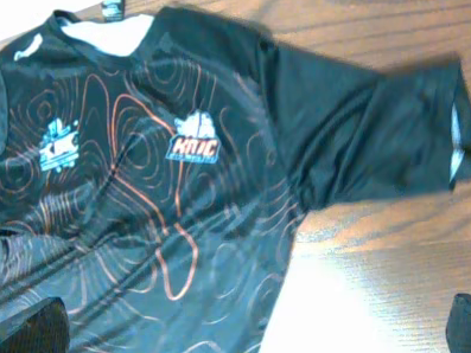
Q1. If you covered the right half of this photo with your hand, would most of the fabric @ (148, 162) still be visible?
A1. yes

Q2. On which side of the sleeve @ (375, 134), left or right as the camera sees it, should a brace go so it doesn't tip when the gripper pulls it sideways?
A2. left

Q3. Counting everything to the gripper's left as seen by the camera, is the sleeve @ (375, 134) one of the things counted?
A3. no

